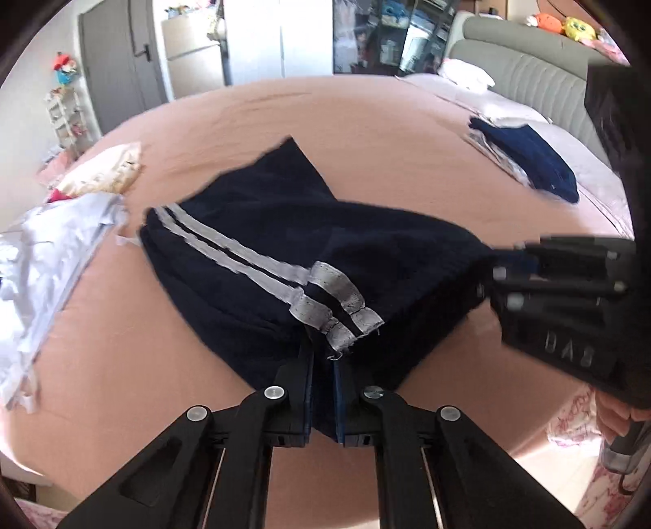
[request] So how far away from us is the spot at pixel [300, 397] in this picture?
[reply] 7.5 centimeters
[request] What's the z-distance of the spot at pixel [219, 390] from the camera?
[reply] 12.4 centimeters
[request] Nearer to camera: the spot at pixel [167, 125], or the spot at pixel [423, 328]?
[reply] the spot at pixel [423, 328]
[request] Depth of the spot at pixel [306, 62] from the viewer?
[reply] 133.9 centimeters
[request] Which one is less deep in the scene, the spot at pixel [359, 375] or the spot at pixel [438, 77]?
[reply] the spot at pixel [359, 375]
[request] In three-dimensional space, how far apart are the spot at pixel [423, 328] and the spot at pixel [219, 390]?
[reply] 12.0 centimeters
